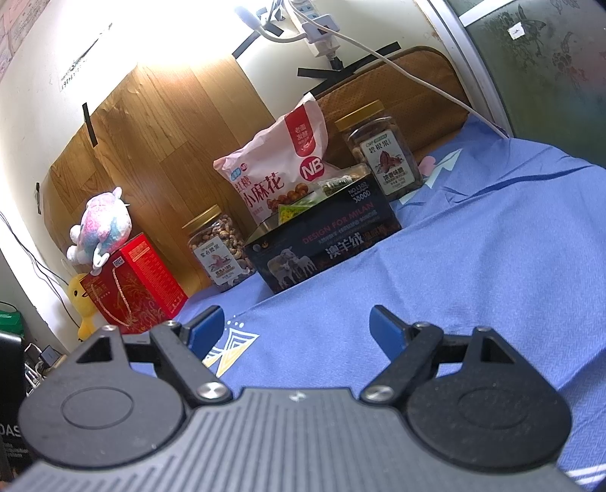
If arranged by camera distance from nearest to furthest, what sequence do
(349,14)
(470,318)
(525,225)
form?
(470,318) → (525,225) → (349,14)

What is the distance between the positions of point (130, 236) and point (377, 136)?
61.5 cm

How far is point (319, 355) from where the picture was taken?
0.780 feet

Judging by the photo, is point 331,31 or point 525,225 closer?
point 525,225

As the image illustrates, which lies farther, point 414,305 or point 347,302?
point 347,302

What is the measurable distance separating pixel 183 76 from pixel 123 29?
0.259 metres

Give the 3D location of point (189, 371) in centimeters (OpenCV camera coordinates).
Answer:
(-2.7, 3.3, 6.3)

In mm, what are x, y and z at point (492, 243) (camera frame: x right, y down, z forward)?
(183, 3, 213)

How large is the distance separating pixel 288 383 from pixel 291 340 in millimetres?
59

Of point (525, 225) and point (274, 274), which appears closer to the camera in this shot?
point (525, 225)

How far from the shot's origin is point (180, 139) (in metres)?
0.550

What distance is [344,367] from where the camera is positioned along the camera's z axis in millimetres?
209

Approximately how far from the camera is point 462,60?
0.418 m

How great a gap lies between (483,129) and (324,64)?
13.32 inches

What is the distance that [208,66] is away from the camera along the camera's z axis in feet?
1.608

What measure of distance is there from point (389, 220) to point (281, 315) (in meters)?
0.180

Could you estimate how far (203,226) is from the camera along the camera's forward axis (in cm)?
53.4

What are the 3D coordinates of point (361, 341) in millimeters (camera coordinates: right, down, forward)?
(57, 85, 223)

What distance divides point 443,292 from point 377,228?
0.156m

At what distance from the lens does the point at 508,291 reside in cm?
16.6

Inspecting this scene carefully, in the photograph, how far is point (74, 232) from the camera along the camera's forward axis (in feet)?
1.859

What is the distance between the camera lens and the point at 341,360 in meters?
0.217

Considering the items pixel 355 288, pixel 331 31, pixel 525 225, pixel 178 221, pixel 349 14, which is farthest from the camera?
pixel 178 221
